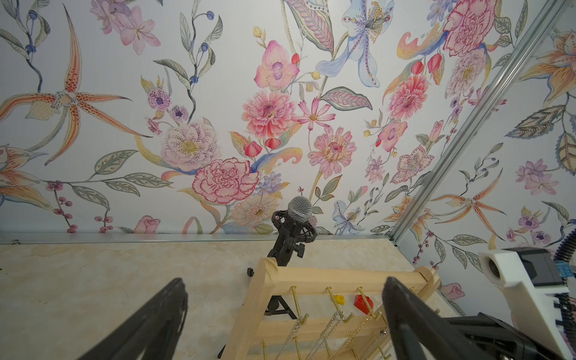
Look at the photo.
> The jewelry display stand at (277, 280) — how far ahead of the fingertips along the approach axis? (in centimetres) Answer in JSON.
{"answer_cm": 5.9}
